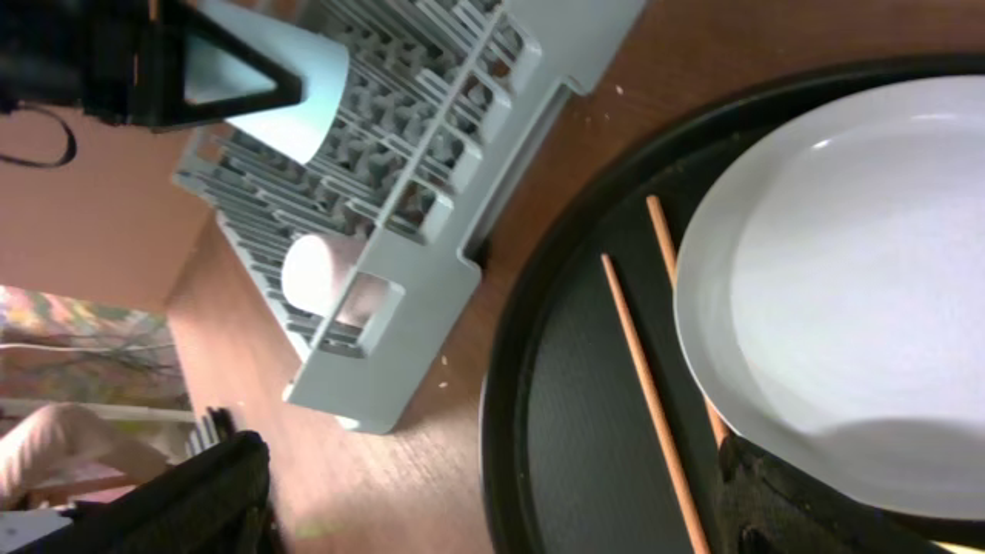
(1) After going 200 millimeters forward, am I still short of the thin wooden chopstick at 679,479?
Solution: no
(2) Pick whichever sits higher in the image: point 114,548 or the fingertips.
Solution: the fingertips
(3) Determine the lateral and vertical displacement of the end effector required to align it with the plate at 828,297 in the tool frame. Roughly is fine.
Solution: 16 centimeters right, 4 centimeters down
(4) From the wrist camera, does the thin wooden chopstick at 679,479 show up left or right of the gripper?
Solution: right
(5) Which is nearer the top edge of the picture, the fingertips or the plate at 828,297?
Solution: the plate at 828,297
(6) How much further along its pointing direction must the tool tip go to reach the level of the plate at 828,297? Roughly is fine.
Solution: 14 centimeters
